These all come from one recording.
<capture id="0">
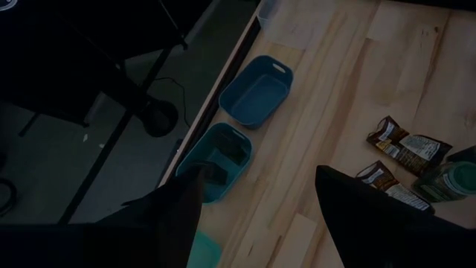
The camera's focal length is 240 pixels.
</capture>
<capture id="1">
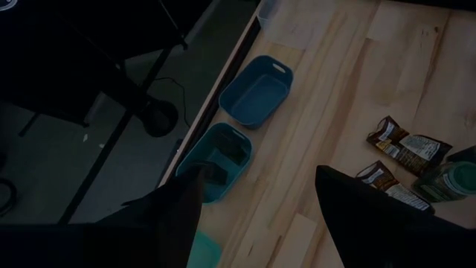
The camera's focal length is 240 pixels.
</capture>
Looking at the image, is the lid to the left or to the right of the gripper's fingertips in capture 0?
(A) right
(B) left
(A) right
